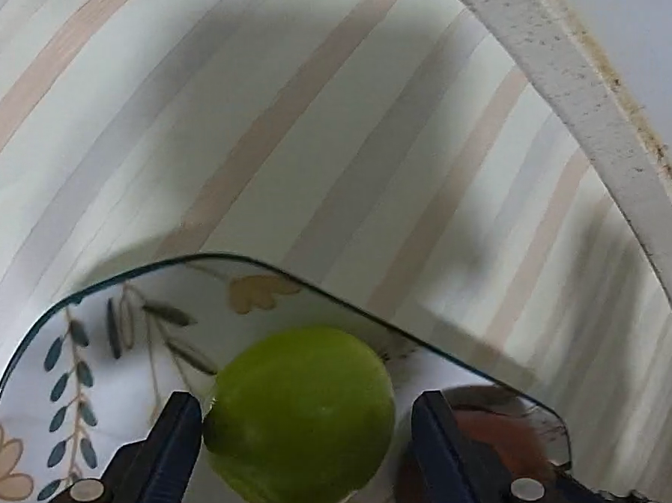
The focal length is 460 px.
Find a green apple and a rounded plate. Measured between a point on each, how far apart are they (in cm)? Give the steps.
Green apple: at (303, 423), depth: about 11.7 cm
Rounded plate: at (56, 445), depth: about 13.4 cm
Gap in the image plane: about 8.7 cm
Depth gap = 13.4 - 11.7 = 1.7 cm
Distance = sqrt(gap in the image plane^2 + depth gap^2) = sqrt(8.7^2 + 1.7^2) = 8.9 cm
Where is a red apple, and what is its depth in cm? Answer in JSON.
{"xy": [517, 438], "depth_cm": 15.7}
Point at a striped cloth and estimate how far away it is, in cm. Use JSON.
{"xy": [4, 71], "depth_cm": 12.9}
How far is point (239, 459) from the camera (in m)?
0.116
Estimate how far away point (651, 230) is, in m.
0.240
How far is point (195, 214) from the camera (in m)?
0.159
